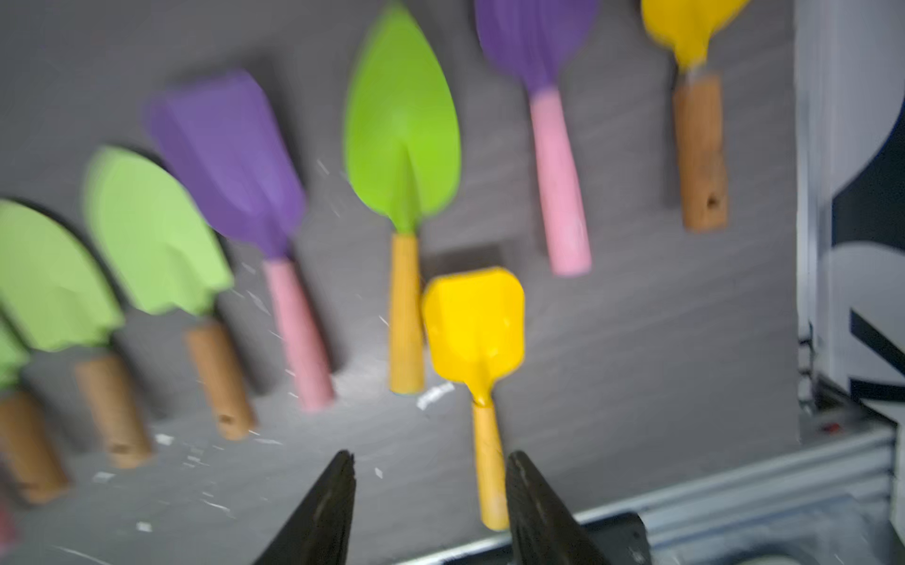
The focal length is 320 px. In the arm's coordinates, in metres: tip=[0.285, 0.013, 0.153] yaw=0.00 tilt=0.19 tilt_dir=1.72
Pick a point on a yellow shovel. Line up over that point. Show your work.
Yellow shovel: at (474, 322)
Going straight down, the gripper lands at: (443, 318)
Offset right in the picture ≈ 0.020 m
Offset up in the picture ≈ -0.003 m
Picture right, in the arm's axes = (cos(yaw), sin(yaw)) = (cos(0.00), sin(0.00)) = (1.000, 0.000)
Picture up, in the arm's axes = (-sin(yaw), cos(yaw)) = (0.000, 1.000)
Move = offset right × picture right + offset up × picture up = 0.020 × (1.000, 0.000) + (-0.003) × (0.000, 1.000) = (0.020, -0.003) m
Goal = tip + move = (0.285, 0.013) + (0.020, -0.003) = (0.305, 0.010) m
Length of the move = √(0.020² + (-0.003)²) = 0.02022 m
Lined up to begin with (within 0.02 m)? 0.02022 ≥ 0.02, so no
